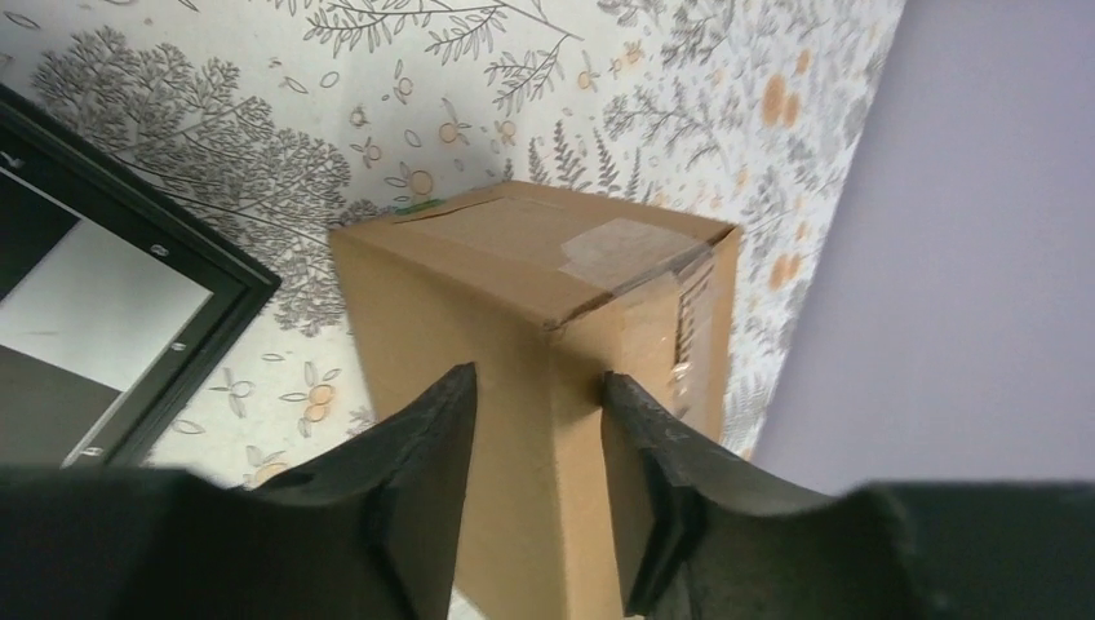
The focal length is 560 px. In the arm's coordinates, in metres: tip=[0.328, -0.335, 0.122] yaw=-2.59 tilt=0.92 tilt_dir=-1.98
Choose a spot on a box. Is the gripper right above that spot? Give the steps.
Box: pixel (553, 284)
Going straight down, the gripper lands at: (541, 385)
Gap right in the picture: about 0.009 m
Gap up in the picture: about 0.025 m
Picture right, in the arm's axes = (cos(yaw), sin(yaw)) = (cos(-2.59), sin(-2.59)) = (-0.852, -0.524)
Picture up, in the arm's axes = (-sin(yaw), cos(yaw)) = (0.524, -0.852)
Move = gap right * picture right + gap up * picture up = 0.009 * (-0.852, -0.524) + 0.025 * (0.524, -0.852) = (0.005, -0.026) m
Target = tip + move = (0.328, -0.335) + (0.005, -0.026) = (0.333, -0.361) m
Distance to move = sqrt(0.005^2 + (-0.026)^2) = 0.026 m
Lined up (within 0.02 m)? 0.026 >= 0.02, so no
